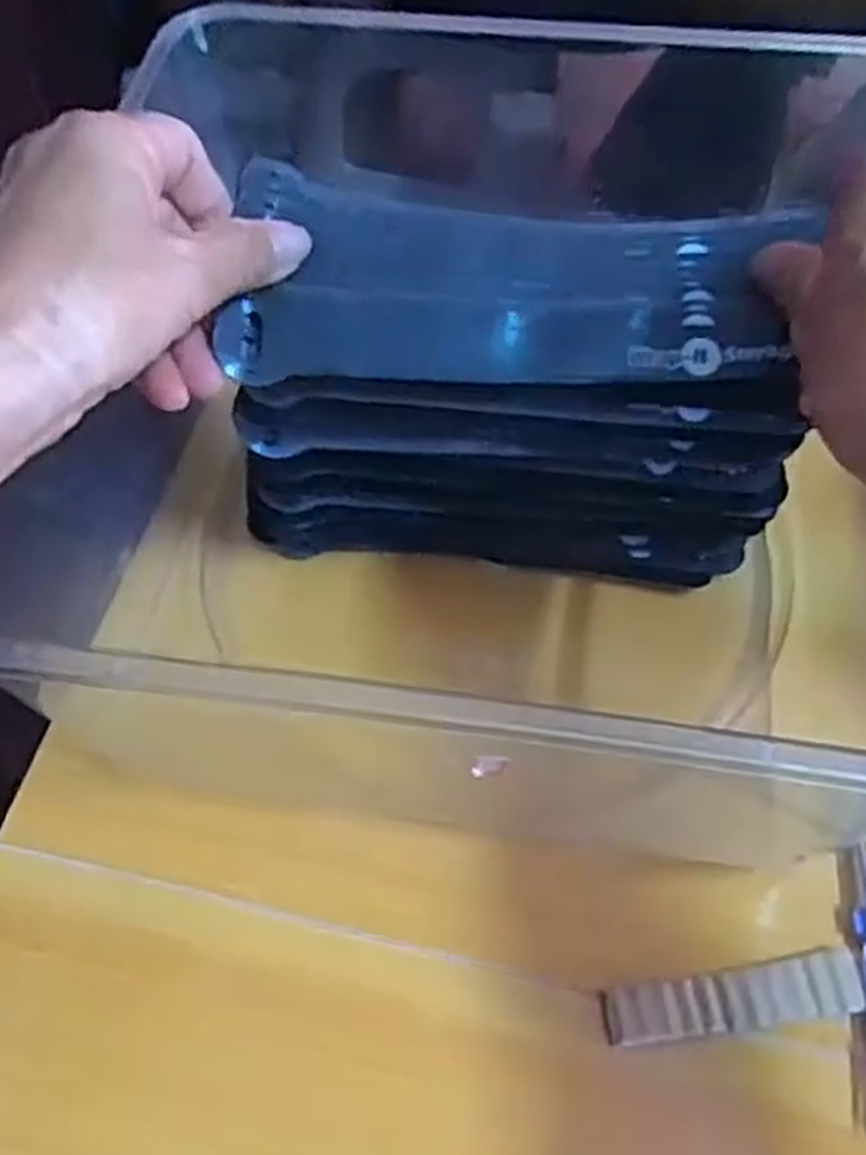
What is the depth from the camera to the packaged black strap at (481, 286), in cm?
33.8
